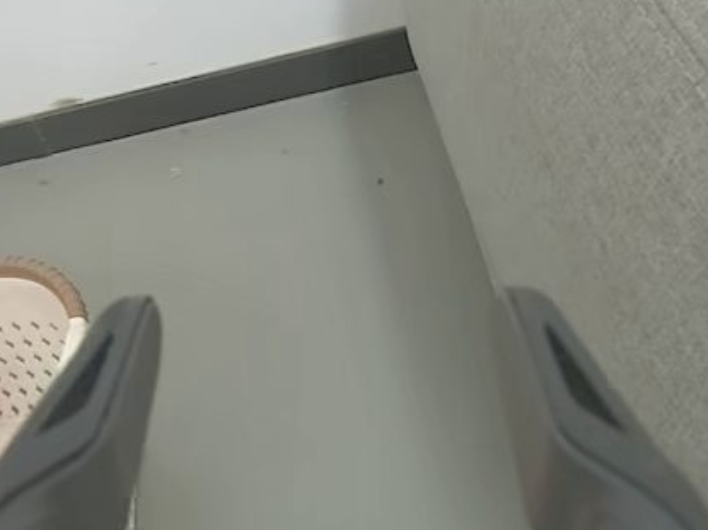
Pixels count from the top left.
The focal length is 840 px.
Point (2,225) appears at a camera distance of 70.4 centimeters.
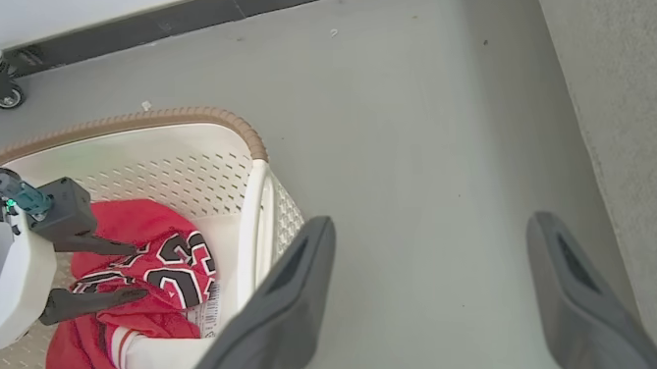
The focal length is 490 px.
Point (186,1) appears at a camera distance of 63.3 centimeters.
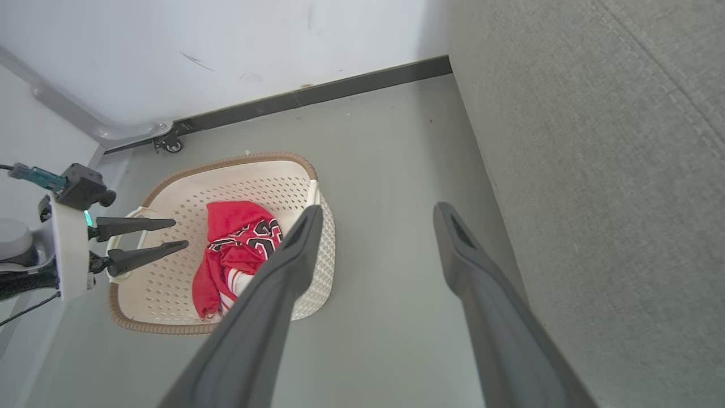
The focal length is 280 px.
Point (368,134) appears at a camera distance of 57.9 centimeters.
